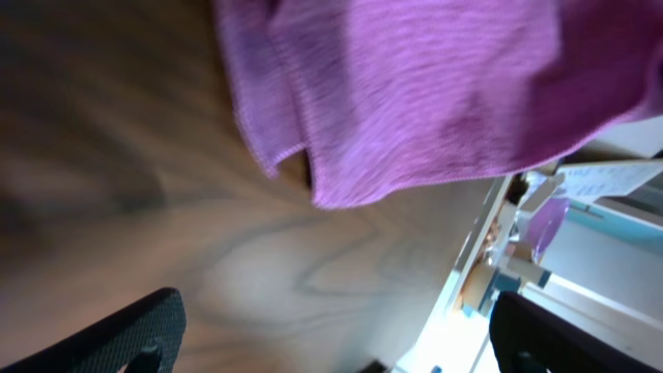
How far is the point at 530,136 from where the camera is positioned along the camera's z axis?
0.228 meters

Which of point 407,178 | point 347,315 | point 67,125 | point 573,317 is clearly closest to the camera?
point 67,125

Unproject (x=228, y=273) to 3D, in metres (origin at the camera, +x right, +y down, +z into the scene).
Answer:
(-0.050, 0.041, 0.160)

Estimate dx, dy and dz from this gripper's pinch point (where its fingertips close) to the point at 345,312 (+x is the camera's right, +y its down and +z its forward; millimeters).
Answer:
(12, 86, 225)

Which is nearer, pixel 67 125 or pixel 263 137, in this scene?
pixel 67 125

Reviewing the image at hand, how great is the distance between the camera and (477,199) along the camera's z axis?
740 millimetres

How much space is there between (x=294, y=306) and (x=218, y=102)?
15.9cm

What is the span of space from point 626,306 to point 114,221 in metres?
3.519

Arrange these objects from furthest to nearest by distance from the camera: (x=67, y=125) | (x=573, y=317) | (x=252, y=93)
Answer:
(x=573, y=317) → (x=252, y=93) → (x=67, y=125)

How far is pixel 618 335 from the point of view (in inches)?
102.98

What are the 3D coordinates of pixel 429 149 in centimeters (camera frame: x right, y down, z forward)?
(6.7, -2.6, 23.6)

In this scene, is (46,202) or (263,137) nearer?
(46,202)

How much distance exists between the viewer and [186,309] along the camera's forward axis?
14.7 centimetres

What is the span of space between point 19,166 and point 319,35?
107 mm

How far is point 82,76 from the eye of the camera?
0.276 feet

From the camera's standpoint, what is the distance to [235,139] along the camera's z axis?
5.20 inches

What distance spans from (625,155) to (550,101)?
1330mm

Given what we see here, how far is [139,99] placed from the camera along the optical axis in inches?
3.83

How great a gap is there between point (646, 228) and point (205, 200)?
2672mm

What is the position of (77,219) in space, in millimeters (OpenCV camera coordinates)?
(-74, 9, 96)

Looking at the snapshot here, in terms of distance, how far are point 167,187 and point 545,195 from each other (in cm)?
136.8

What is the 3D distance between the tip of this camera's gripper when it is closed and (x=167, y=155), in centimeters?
7.2

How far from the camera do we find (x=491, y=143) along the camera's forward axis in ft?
0.769

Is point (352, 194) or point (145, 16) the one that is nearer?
point (145, 16)

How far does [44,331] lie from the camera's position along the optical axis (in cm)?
10.1

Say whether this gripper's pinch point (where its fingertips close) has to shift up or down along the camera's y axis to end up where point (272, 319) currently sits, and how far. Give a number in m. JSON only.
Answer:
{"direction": "down", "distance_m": 0.050}

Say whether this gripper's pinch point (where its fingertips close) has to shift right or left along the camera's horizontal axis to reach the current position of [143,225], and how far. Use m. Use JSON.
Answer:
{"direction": "left", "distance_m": 0.064}
